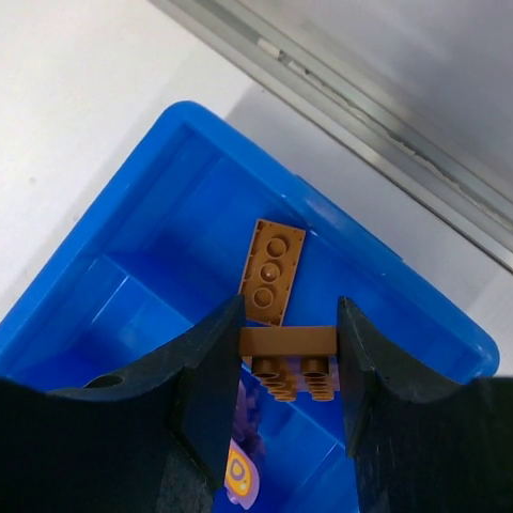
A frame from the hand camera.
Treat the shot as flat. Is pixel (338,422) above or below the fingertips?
Below.
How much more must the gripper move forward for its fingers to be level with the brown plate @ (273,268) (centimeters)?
~8.4 cm.
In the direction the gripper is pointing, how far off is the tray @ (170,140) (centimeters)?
~8.7 cm.
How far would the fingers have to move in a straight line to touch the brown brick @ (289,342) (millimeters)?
~19 mm.
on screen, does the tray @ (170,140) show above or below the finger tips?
Above.
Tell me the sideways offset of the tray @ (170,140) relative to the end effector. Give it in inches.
Left: 2.3 in.
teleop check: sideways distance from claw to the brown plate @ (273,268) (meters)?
Left: 0.016 m.
